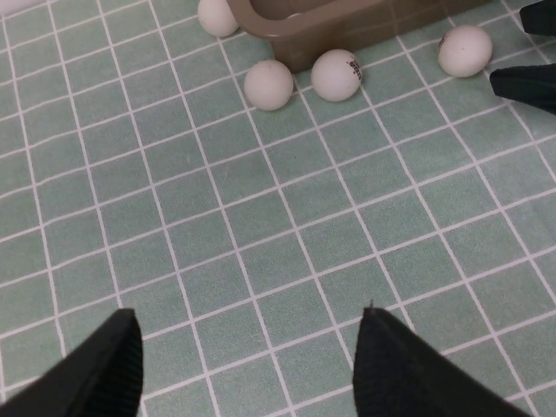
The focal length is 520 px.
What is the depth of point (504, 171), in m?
0.390
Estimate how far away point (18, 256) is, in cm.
41.2
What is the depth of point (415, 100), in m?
0.423
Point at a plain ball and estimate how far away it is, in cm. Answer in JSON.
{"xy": [269, 80], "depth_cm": 40.6}
